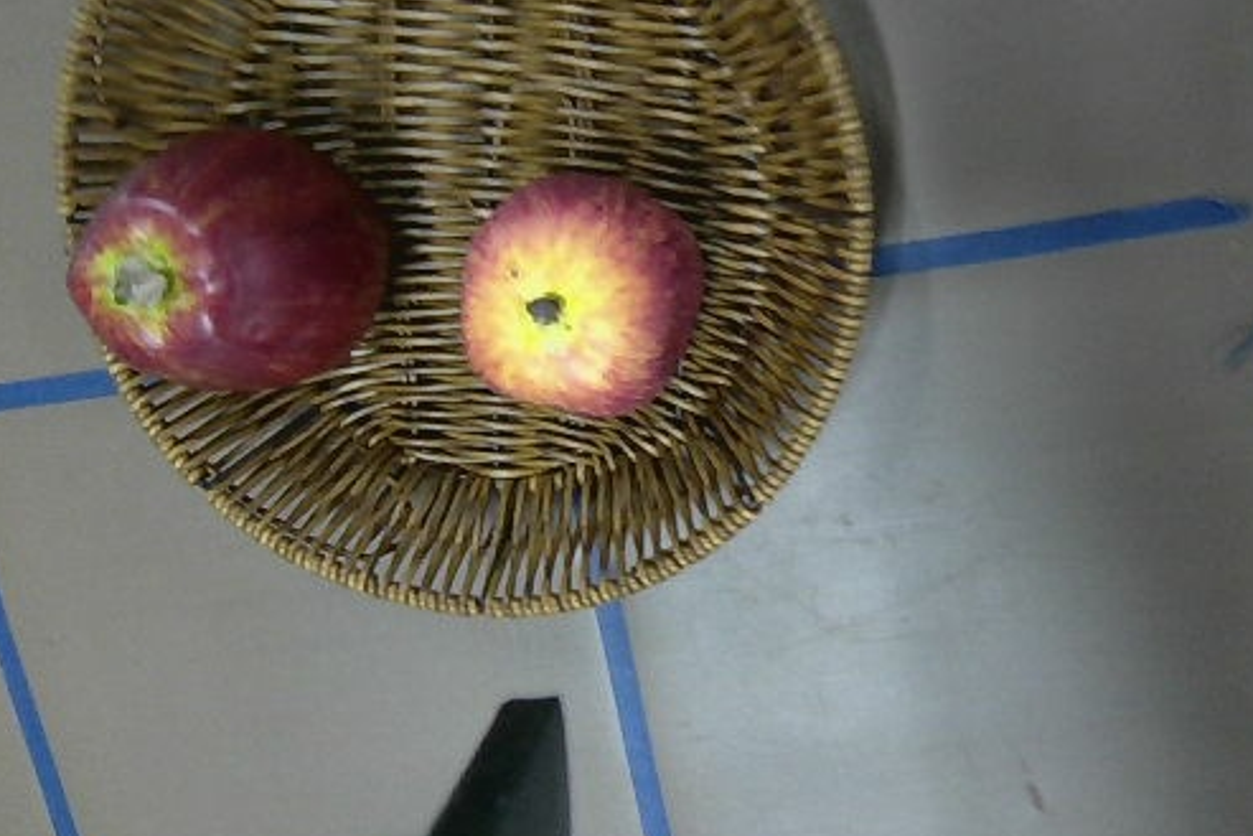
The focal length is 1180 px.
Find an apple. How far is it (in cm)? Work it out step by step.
Location: (580, 268)
Edges: (465, 264), (695, 319)
Apparent span = √((695 − 465)² + (319 − 264)²) = 236 px
Actual span ≈ 6.4 cm
Depth = focal length × actual span / apparent span = 1180 × 6.4 / 236 = 32.0 cm
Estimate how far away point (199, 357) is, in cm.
32.1
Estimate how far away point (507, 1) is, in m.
0.36
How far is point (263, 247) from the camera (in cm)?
31.9
